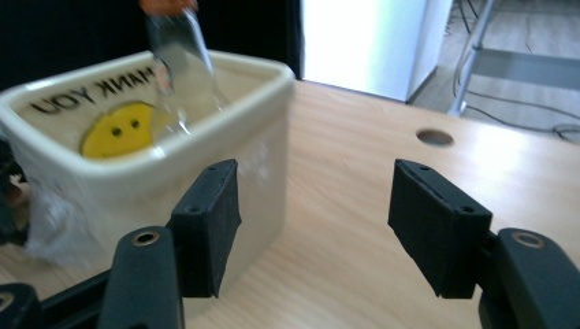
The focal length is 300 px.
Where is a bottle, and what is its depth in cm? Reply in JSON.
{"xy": [188, 102], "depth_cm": 17.5}
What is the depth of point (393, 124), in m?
0.46
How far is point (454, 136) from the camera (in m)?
0.42
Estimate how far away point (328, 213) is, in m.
0.31
